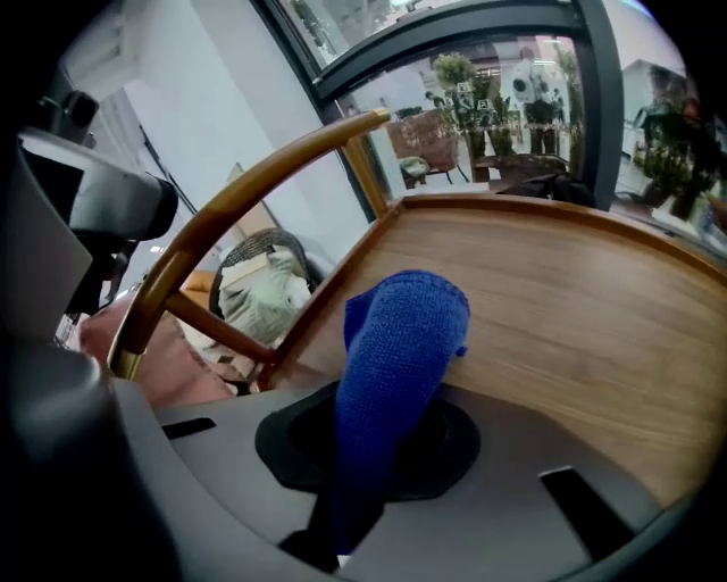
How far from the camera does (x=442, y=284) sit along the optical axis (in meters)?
0.063

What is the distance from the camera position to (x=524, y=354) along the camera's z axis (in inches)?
3.03

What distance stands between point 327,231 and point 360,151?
518 millimetres

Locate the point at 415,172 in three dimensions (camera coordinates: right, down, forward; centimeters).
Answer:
(32.6, -88.2, 112.3)

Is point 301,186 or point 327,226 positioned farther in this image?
point 327,226

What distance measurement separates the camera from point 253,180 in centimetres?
10.3

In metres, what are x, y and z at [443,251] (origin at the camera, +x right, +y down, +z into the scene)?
(0.067, -0.035, 0.151)

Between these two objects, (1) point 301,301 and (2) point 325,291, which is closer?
(2) point 325,291

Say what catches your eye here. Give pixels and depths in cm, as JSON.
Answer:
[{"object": "cloth", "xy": [399, 341], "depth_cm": 5.7}]

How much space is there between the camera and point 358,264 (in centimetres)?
19.0

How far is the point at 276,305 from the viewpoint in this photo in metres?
0.496

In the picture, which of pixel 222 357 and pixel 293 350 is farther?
pixel 222 357

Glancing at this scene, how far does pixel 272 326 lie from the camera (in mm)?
499

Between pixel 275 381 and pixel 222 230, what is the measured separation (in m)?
0.139

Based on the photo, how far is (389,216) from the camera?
20.8 centimetres

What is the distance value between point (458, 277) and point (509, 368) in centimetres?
7.5

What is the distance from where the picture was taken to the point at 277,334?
50.6 centimetres

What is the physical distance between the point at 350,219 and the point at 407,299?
0.745 meters
